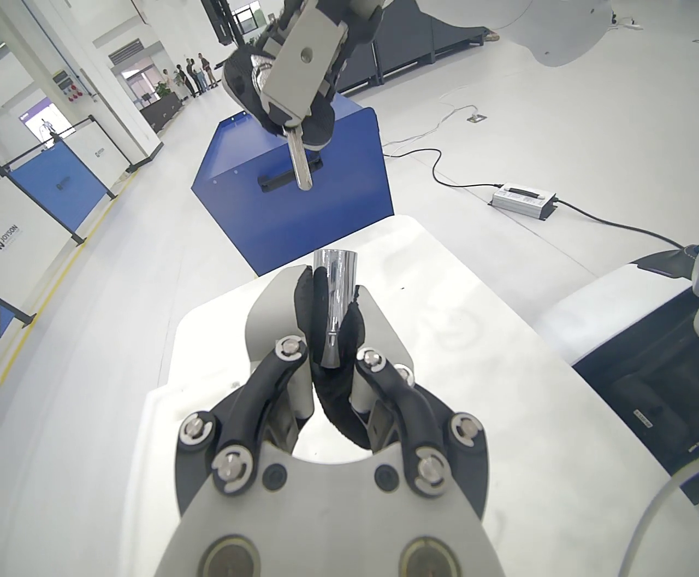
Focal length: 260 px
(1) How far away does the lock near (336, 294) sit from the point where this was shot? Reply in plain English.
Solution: The depth is 0.11 meters.
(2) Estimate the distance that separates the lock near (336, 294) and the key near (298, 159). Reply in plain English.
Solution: Just about 0.07 meters.
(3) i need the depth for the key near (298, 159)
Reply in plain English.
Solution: Maybe 0.13 meters.
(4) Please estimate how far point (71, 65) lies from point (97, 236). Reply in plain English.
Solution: Approximately 3.12 meters.
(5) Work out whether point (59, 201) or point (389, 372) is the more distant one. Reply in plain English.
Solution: Point (59, 201) is farther.
